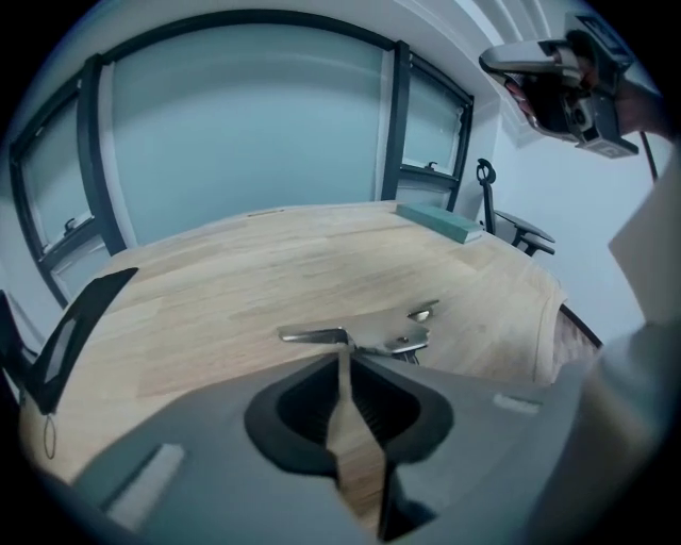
<question>What distance is the spot at pixel <404, 235> from the camera at? (Unit: inches) Leave out the unit.</question>
<answer>13.9</answer>
<question>Let me know the depth of the spot at pixel <294, 273>. (Unit: inches) Leave out the unit.</question>
<answer>8.6</answer>
<question>The spot at pixel <490, 271> and the spot at pixel <443, 158>: which one is nearer to the camera?</question>
<answer>spot at pixel <490, 271></answer>
<question>Depth reading at the spot at pixel <299, 267>? (Unit: inches) Leave out the unit.</question>
<answer>9.1</answer>
<question>Find the distance between the spot at pixel <204, 194> and the camera. (Unit: inches) Leave out the unit.</question>
<answer>23.4</answer>
<question>What's the straight distance from the spot at pixel <294, 273> over to the spot at pixel <490, 271>? (Unit: inches) Leave out the unit.</question>
<answer>14.0</answer>
<question>What's the straight distance from the spot at pixel <299, 267> over to the spot at pixel <443, 158>? (Unit: inches) Leave out the unit.</question>
<answer>63.5</answer>
